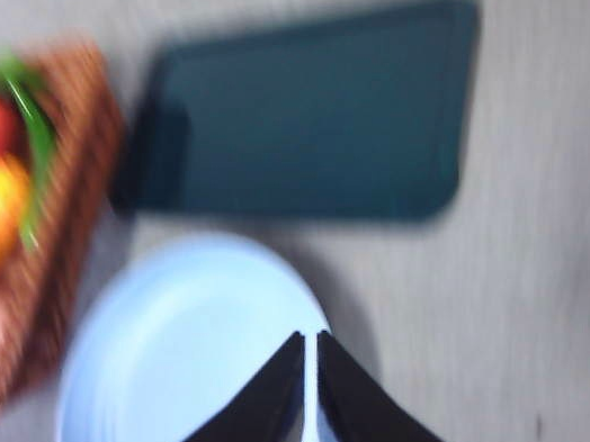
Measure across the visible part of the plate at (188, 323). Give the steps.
Physical span ≈ 17.1 cm
Edge pixels: (56, 432), (278, 257)
Apparent span = √((278 - 56)² + (432 - 257)²) = 283 px
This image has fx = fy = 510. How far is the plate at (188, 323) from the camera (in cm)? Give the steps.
Distance = focal length · physical span / apparent span = 510 · 17.1 / 283 = 30.8 cm
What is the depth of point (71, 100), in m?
0.352
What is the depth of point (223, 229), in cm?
33.6
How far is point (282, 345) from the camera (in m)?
0.114
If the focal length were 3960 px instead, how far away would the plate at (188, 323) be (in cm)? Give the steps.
Distance = focal length · physical span / apparent span = 3960 · 17.1 / 283 = 239.3 cm
